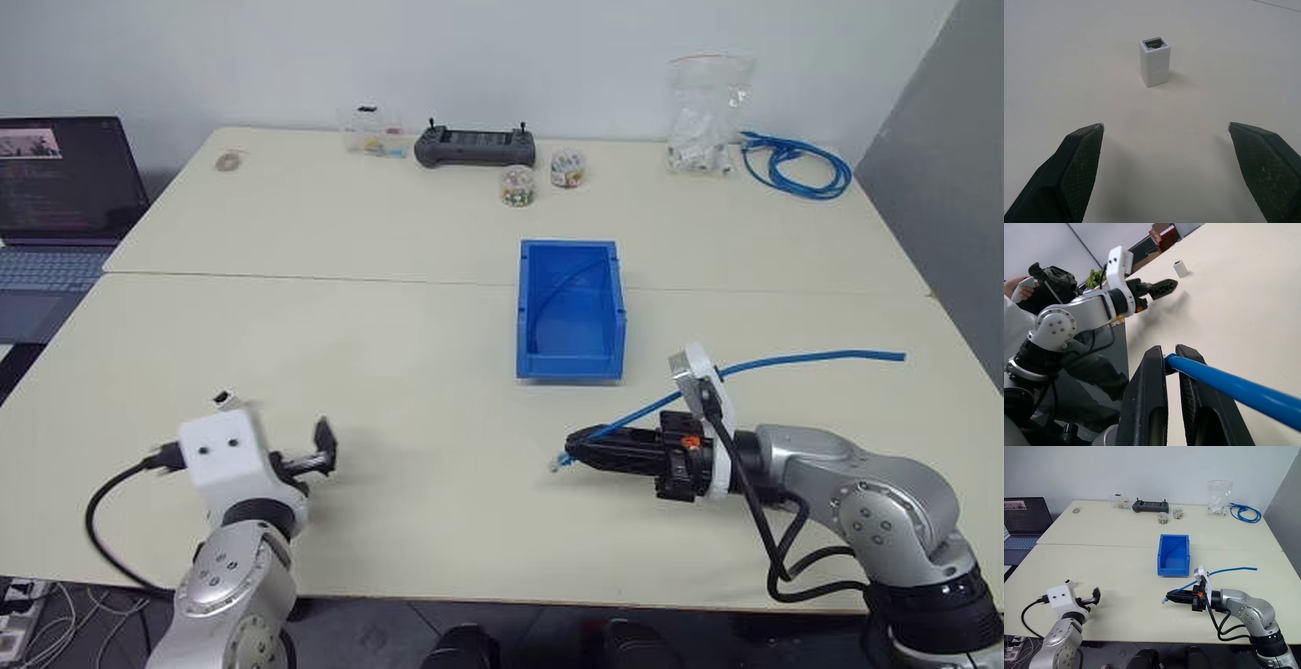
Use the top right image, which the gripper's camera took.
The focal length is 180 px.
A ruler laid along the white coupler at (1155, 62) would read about 3.9 cm.
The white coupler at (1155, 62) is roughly 2.3 cm across.
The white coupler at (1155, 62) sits 13.8 cm from the camera.
